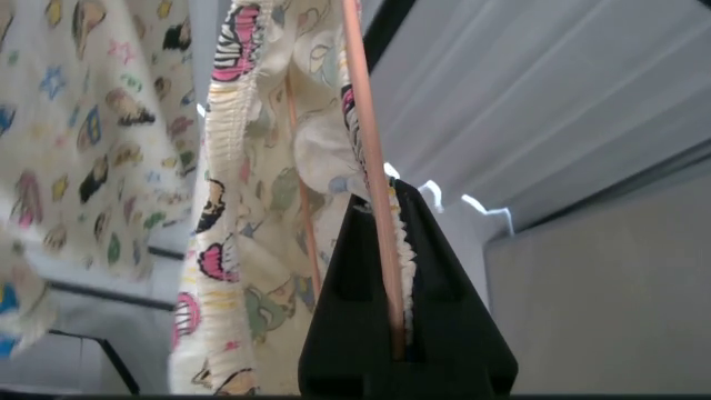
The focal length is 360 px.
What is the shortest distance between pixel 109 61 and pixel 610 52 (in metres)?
1.050

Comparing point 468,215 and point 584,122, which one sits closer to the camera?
point 584,122

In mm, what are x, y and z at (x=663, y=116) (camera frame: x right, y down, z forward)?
(930, -250, 1064)

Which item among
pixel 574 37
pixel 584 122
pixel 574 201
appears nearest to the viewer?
pixel 574 37

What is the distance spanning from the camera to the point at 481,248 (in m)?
1.601

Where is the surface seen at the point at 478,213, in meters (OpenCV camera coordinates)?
(0.572, 0.065, 1.654)

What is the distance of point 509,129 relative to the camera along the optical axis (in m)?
1.164

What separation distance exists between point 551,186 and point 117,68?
4.981 feet

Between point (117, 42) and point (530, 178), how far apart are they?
4.654 feet

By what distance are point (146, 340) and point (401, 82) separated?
1003 mm

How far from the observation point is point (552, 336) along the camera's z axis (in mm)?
1211

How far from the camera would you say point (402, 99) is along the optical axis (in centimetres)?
111.1

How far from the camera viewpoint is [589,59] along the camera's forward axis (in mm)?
903

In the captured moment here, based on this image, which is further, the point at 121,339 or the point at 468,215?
the point at 468,215

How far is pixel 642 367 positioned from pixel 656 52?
0.825 m

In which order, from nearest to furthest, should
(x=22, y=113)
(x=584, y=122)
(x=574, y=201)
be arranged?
(x=22, y=113), (x=584, y=122), (x=574, y=201)

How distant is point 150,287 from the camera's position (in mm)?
1005

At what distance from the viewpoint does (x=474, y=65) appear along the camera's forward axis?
0.977 metres

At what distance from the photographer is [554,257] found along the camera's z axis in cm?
130.1

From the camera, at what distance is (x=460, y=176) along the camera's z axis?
56.48 inches

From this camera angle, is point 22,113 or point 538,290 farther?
point 538,290

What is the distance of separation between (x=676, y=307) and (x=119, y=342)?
1473mm

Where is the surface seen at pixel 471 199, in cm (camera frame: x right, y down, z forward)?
(54.2, -0.1, 165.6)
